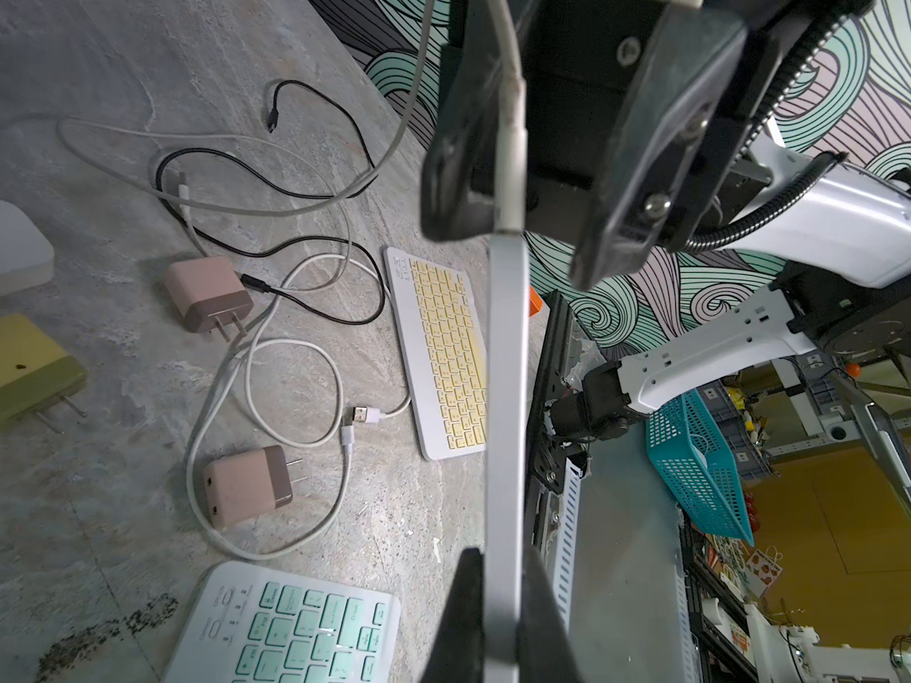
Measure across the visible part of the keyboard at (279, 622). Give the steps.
Physical size ≈ 14.5 cm
Edge pixels: (188, 622), (398, 622)
Apparent size = 398 - 188 = 210 px
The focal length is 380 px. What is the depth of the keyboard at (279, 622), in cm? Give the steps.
Distance = focal length * physical size / apparent size = 380 * 14.5 / 210 = 26.2 cm
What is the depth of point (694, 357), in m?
0.448
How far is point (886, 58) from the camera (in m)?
0.497
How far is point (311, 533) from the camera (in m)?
0.299
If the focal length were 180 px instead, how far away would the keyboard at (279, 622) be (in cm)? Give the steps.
Distance = focal length * physical size / apparent size = 180 * 14.5 / 210 = 12.4 cm
